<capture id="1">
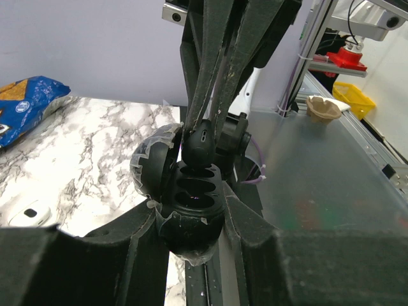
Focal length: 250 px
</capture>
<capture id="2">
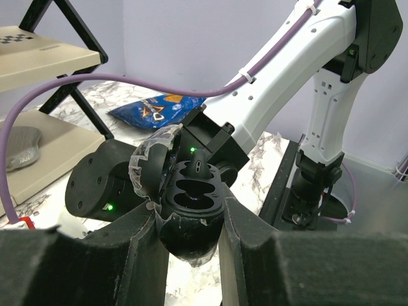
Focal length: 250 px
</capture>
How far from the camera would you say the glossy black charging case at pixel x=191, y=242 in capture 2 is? 8.4 centimetres from the camera.
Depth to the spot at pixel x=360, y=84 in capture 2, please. I'd say 35.0 centimetres.
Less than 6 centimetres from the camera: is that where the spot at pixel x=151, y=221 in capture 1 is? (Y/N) N
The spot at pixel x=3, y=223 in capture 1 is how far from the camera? 38.5 centimetres.
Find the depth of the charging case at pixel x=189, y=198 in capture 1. The depth is 10.9 centimetres.
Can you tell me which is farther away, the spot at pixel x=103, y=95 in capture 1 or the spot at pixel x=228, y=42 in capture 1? The spot at pixel x=103, y=95 in capture 1 is further away.
